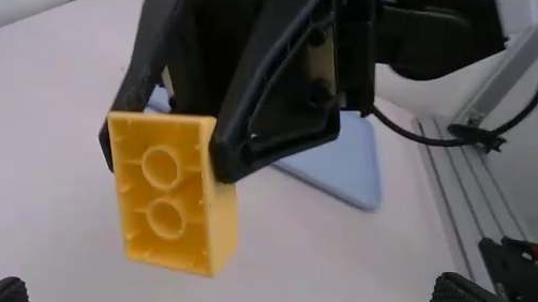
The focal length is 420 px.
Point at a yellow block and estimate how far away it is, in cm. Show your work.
Position in the image: (164, 195)
Edge pixels: (167, 114), (186, 271)
Size in the image = √((186 - 167)² + (271 - 114)²) = 158 px
Physical size ≈ 4.6 cm
Distance from the camera = focal length · physical size / size in the image = 420 · 4.6 / 158 = 12.2 cm
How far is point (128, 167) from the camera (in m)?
0.123
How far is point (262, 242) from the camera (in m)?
0.429
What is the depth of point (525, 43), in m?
0.765
